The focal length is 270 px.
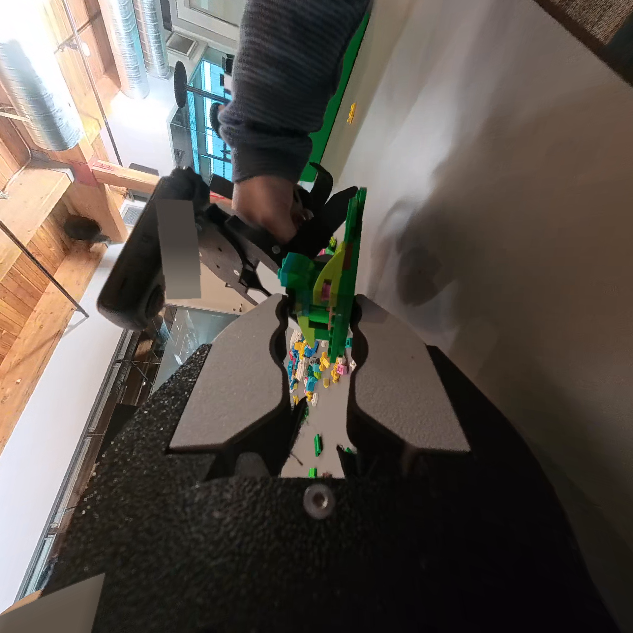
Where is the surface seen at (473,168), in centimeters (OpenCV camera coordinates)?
(7.7, -7.2, 13.0)

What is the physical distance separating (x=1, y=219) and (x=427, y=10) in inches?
163.56

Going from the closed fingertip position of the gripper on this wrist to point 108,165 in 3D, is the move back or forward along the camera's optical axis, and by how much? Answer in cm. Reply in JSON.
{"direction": "forward", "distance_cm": 321.2}

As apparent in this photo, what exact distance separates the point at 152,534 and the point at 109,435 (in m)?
1.79

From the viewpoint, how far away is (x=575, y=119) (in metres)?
0.09

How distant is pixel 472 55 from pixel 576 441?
18.9cm

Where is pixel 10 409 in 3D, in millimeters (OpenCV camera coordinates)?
(-3413, 1042, 2961)

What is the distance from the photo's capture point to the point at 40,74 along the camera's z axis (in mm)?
2049

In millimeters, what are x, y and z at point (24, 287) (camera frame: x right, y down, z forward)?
(-3577, -353, 3254)

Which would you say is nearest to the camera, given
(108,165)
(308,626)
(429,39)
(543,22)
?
(308,626)

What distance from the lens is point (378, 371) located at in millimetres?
83

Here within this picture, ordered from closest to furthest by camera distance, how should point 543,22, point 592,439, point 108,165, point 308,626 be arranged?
point 308,626 < point 592,439 < point 543,22 < point 108,165

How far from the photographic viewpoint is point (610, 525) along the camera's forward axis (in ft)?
0.22

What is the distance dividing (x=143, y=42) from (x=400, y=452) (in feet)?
20.47

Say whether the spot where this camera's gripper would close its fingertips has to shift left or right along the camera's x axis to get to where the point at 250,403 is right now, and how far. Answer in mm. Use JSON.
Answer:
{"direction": "left", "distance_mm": 18}

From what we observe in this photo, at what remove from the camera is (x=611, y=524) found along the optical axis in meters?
0.07

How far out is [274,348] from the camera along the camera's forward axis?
94 millimetres

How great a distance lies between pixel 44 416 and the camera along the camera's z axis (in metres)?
3.09

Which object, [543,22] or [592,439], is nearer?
[592,439]

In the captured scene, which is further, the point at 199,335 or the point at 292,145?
the point at 199,335

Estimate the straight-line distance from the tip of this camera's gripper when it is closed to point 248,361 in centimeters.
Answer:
6.7

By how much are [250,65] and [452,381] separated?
0.22 m

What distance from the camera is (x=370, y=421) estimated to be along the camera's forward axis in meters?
0.07

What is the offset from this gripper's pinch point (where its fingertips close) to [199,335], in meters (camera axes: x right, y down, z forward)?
(-1.810, 0.309, 3.980)

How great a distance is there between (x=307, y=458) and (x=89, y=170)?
447.3 centimetres

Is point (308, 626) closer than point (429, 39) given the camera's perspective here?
Yes

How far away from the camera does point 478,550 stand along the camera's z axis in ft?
0.14
